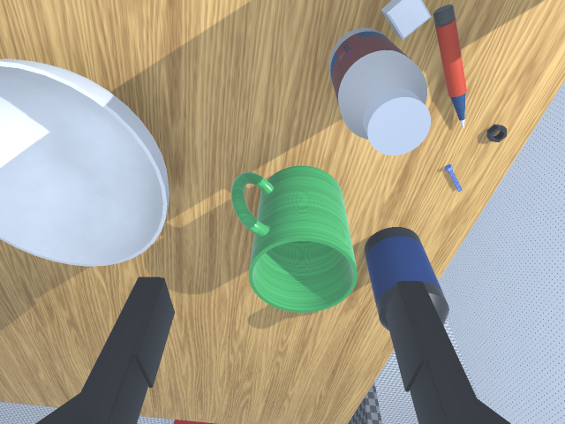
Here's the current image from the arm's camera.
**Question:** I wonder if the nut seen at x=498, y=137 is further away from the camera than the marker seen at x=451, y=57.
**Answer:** Yes

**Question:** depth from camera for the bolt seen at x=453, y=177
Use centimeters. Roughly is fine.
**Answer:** Around 32 cm

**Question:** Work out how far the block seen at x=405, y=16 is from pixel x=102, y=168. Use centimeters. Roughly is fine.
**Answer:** Around 28 cm

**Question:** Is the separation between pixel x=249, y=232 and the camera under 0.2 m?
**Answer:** No

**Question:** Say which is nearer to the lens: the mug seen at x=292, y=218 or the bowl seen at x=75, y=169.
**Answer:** The mug

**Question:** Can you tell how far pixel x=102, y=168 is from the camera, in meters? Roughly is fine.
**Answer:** Around 0.33 m

